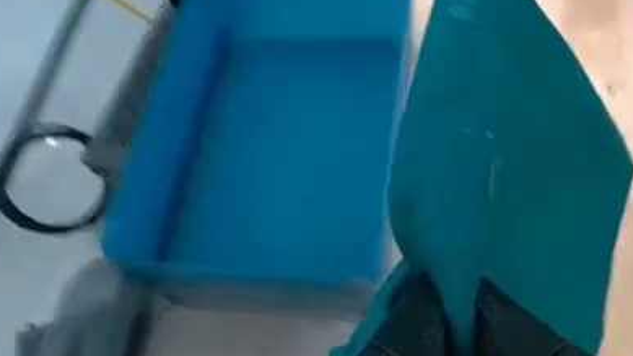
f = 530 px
* **closer to camera (the surface at (54, 259) vs the surface at (113, 239)):** surface at (113, 239)
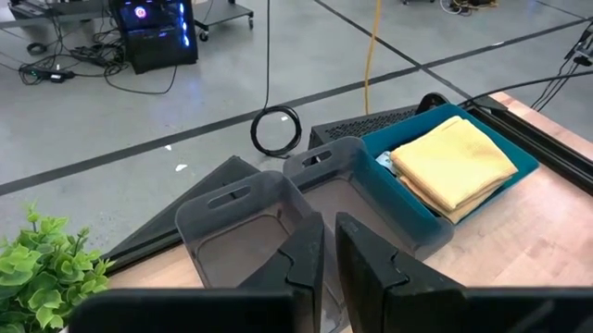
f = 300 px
* **closer to camera (the surface at (19, 113) vs the surface at (506, 68)):** surface at (19, 113)
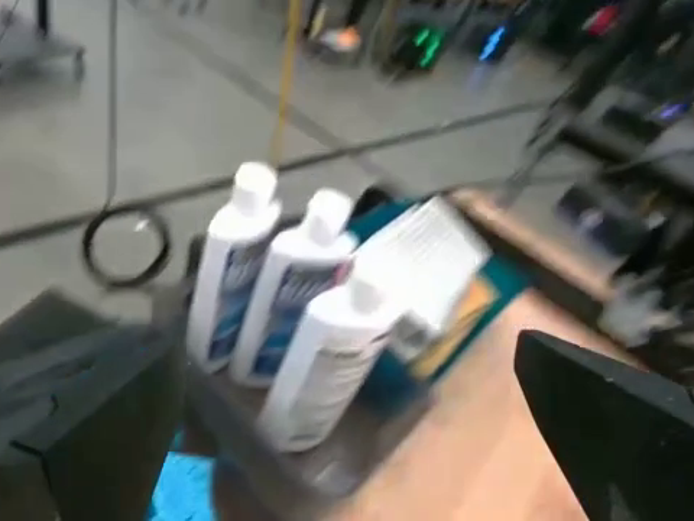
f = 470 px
* **closer to camera (the surface at (350, 158) vs the surface at (278, 392)):** surface at (278, 392)
